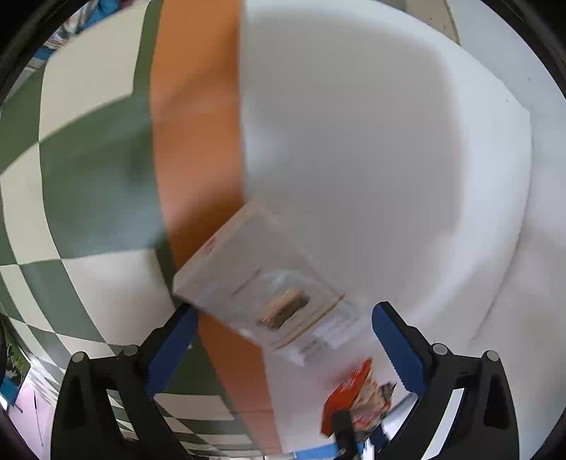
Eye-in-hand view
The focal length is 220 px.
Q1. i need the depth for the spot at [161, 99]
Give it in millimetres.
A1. 63

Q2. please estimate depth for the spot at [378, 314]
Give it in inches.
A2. 3.9

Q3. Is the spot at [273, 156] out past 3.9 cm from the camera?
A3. yes

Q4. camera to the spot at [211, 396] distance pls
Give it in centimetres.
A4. 14.4

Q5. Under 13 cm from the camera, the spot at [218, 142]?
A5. yes

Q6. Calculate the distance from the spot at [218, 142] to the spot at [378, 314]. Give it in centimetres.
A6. 10.8

